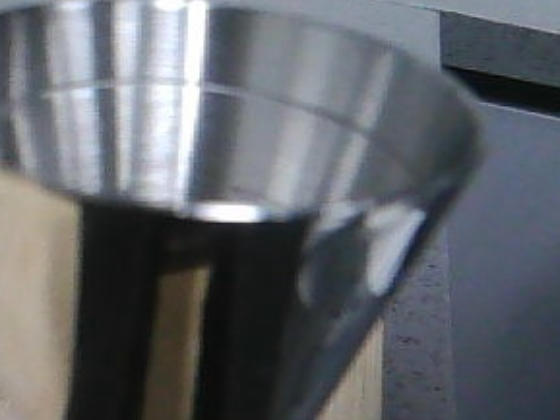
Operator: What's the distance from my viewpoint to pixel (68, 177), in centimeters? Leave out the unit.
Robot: 11.0
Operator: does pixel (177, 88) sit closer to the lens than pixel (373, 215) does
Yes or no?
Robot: No
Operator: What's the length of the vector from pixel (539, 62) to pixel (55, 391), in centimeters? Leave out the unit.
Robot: 70.2
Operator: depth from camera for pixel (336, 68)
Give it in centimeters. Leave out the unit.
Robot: 11.2
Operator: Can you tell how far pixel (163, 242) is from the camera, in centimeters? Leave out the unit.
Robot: 6.3
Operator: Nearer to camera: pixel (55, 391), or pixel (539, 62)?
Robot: pixel (55, 391)
